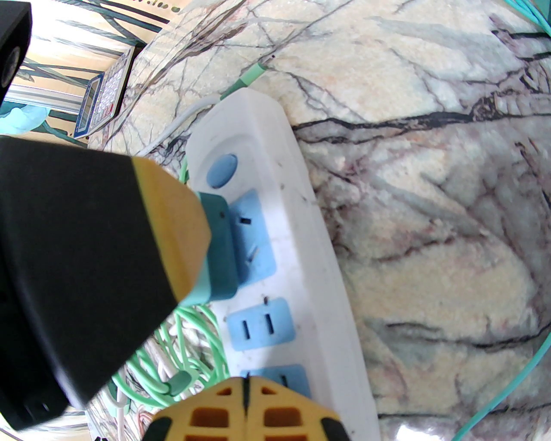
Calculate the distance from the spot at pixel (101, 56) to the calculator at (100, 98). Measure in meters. 0.090 meters
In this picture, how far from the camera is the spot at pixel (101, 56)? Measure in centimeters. 41.1 centimeters
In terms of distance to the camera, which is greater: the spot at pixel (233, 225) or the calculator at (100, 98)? the calculator at (100, 98)
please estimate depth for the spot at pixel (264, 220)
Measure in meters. 0.103 meters
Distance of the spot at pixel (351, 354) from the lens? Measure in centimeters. 8.9 centimeters
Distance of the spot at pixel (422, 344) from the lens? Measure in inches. 3.2 inches
